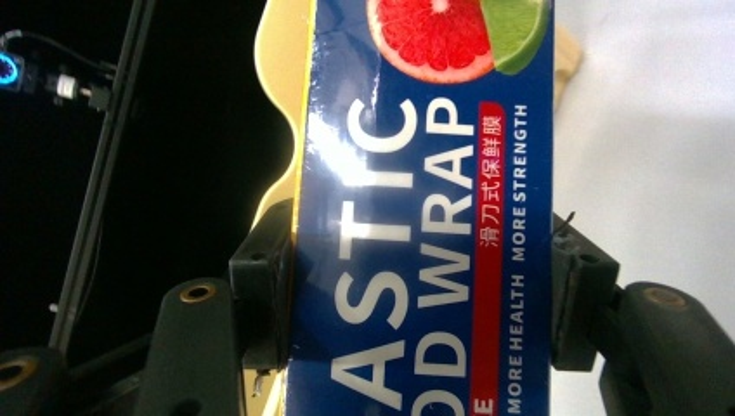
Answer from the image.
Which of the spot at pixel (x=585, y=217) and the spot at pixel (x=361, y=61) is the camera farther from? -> The spot at pixel (x=585, y=217) sits farther back.
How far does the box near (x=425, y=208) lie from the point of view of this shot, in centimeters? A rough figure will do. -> Roughly 8 centimeters.
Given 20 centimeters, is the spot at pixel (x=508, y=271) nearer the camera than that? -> Yes.
